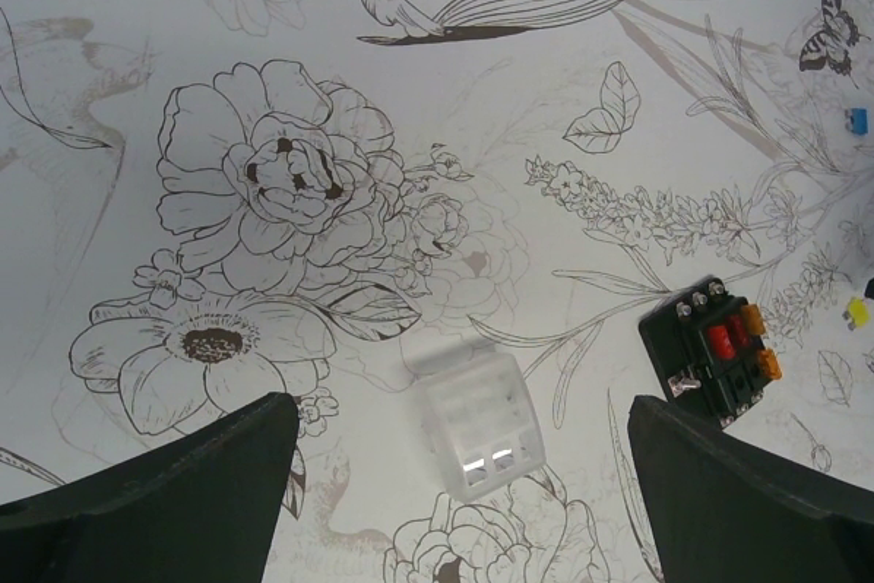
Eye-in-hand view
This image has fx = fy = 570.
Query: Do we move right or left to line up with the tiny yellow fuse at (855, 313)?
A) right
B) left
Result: A
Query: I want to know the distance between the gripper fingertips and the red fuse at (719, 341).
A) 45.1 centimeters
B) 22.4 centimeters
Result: B
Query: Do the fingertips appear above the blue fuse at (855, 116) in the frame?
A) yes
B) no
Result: B
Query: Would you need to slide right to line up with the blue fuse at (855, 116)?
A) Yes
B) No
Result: A
